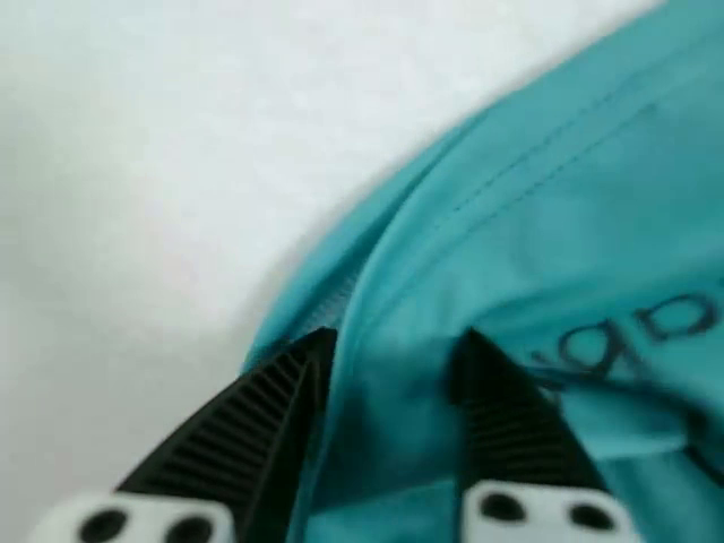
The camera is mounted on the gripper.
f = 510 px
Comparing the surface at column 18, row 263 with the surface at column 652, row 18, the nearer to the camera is the surface at column 652, row 18.
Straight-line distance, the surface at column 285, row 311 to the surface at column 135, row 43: 68 mm.
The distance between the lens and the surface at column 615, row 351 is 125 mm.
